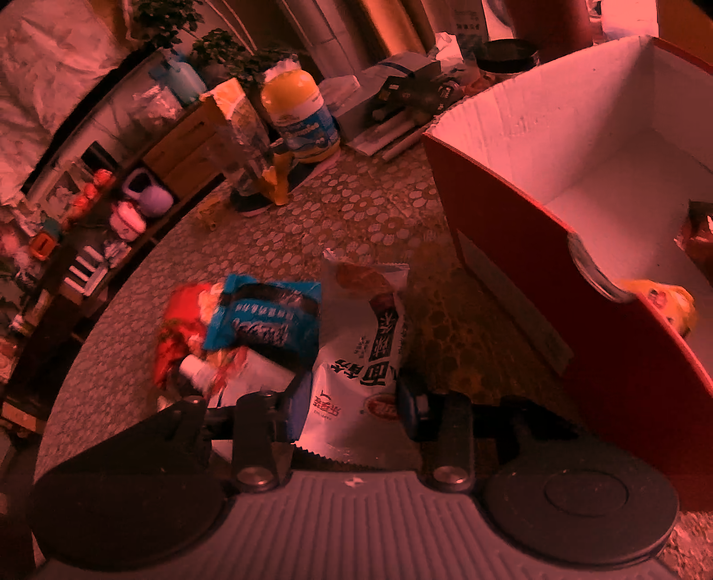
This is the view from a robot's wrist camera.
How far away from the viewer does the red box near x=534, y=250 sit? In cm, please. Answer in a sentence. From where the picture was taken, the red box near x=534, y=250 is about 11.3 centimetres away.
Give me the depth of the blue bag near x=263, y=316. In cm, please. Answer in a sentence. Measured from the camera, the blue bag near x=263, y=316 is 22.2 centimetres away.
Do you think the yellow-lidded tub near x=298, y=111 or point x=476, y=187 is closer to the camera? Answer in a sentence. When the yellow-lidded tub near x=298, y=111 and point x=476, y=187 are compared by distance to the camera, the closer is point x=476, y=187.
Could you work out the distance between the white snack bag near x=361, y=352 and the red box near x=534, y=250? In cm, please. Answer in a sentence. The red box near x=534, y=250 lies at a distance from the white snack bag near x=361, y=352 of about 8.5 centimetres.
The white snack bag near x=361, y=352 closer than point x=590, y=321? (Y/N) N
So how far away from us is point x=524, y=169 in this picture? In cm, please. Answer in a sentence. From the lens, point x=524, y=169 is about 18.3 centimetres away.
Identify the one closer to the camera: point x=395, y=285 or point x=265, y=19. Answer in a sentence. The nearer to the camera, of point x=395, y=285 and point x=265, y=19, is point x=395, y=285.
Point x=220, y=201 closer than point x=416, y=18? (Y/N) Y
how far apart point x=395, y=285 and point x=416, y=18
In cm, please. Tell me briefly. Straight-line distance, point x=395, y=285 to point x=416, y=18: 145.2 centimetres.
